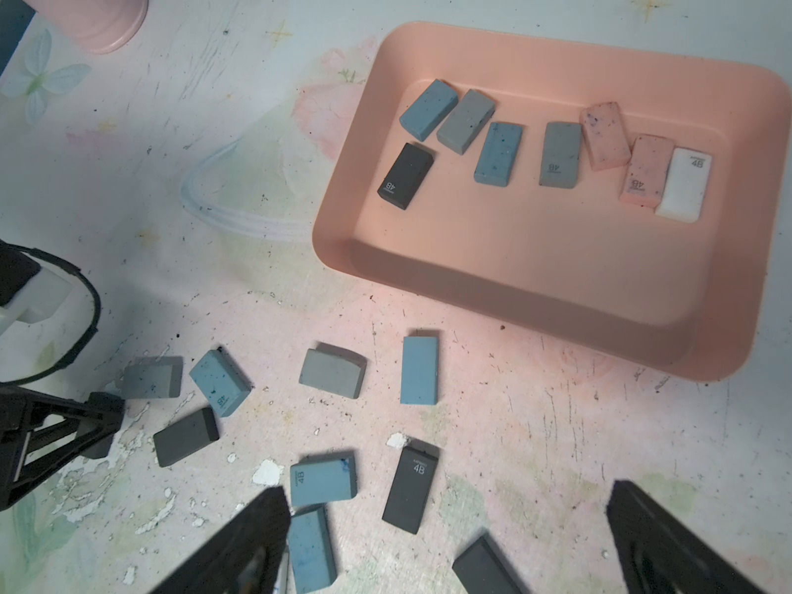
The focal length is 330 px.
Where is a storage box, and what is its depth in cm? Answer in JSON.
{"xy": [535, 302], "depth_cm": 24.0}
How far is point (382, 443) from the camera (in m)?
0.239
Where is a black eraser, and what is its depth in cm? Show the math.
Position in the image: (411, 487)
Endpoints: (393, 480), (430, 491)
Size in the image = sqrt((430 - 393)^2 + (491 - 480)^2) = 39 px
True size ≈ 2.5 cm
Distance from the camera = focal length * true size / size in the image = 330 * 2.5 / 39 = 21.2 cm
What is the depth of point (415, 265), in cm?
25.9
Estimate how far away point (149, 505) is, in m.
0.257
